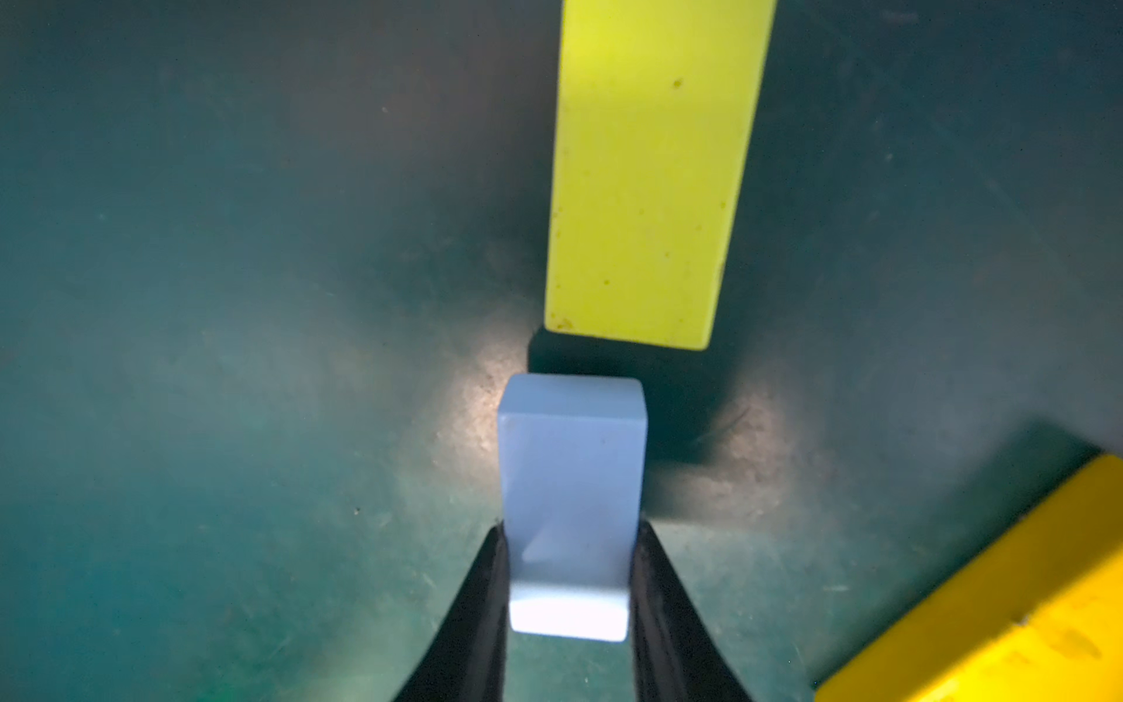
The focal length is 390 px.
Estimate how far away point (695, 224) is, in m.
0.065
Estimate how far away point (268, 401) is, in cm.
10.7
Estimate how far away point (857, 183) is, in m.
0.073
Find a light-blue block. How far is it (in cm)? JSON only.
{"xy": [571, 420], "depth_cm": 7.5}
